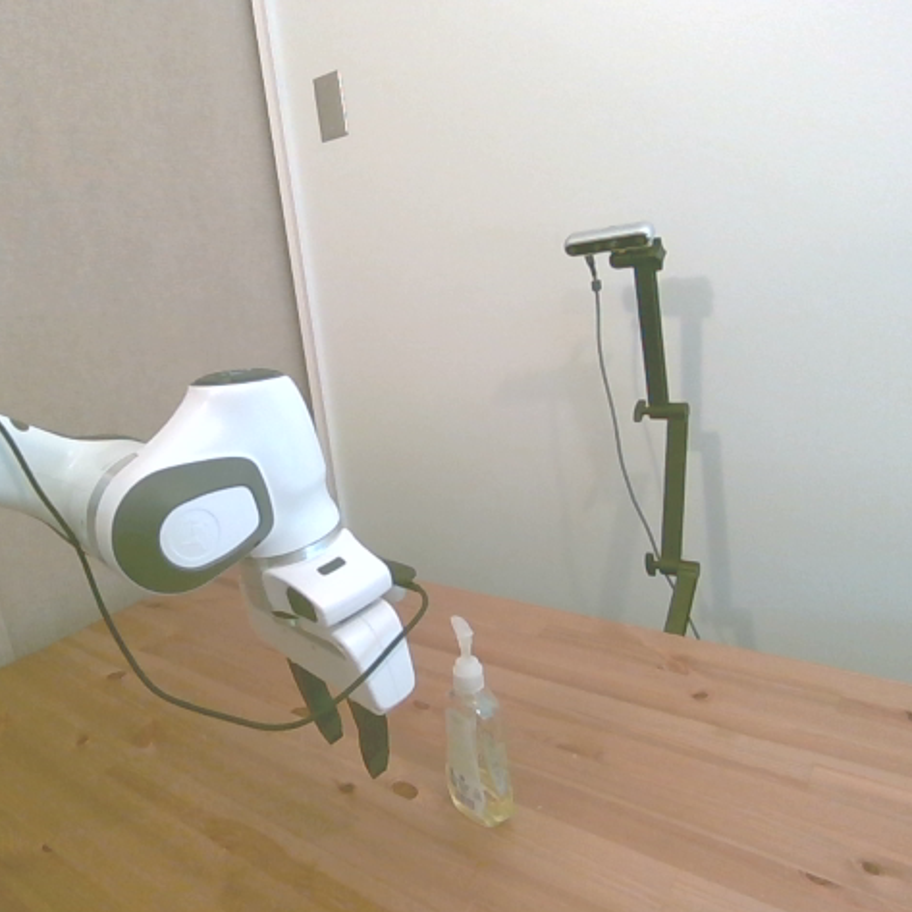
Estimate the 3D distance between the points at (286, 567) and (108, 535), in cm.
13.1
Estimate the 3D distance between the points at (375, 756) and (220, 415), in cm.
30.7
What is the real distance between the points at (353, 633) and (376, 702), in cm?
5.5
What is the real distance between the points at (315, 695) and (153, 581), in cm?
24.3
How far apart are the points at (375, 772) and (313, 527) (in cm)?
22.0
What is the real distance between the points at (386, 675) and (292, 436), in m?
0.183
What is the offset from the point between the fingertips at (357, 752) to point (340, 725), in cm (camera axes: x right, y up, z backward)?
-1.6, 1.3, -3.0
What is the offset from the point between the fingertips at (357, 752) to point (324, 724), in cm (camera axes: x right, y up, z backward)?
-3.0, 1.9, -1.9
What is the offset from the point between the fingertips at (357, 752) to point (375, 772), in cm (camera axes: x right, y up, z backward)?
1.5, 0.1, 4.3
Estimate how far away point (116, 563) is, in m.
0.485
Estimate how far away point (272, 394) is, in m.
0.528
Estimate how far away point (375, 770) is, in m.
0.617
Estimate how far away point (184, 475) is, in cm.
48.5
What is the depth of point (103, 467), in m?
0.528
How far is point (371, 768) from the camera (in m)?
0.617
